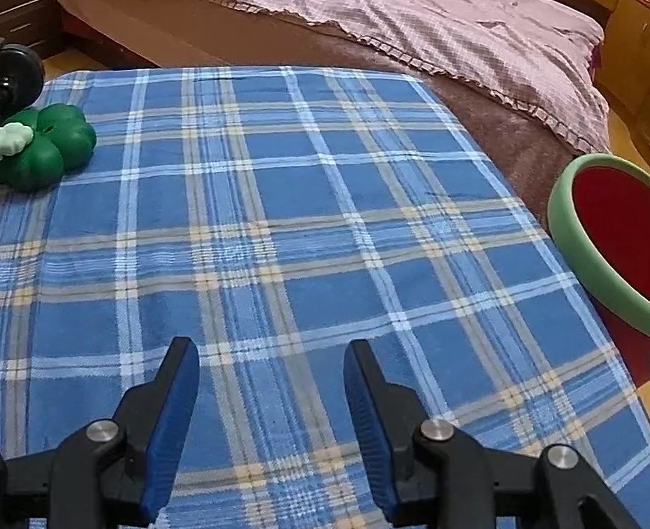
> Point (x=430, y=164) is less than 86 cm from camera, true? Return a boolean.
true
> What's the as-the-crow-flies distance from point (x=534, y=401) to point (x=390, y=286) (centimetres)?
11.8 cm
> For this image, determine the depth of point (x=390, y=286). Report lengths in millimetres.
268 mm
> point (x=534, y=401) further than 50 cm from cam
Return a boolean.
false
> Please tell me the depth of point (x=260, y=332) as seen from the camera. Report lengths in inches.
9.1 in
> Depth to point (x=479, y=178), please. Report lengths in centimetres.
36.6 cm
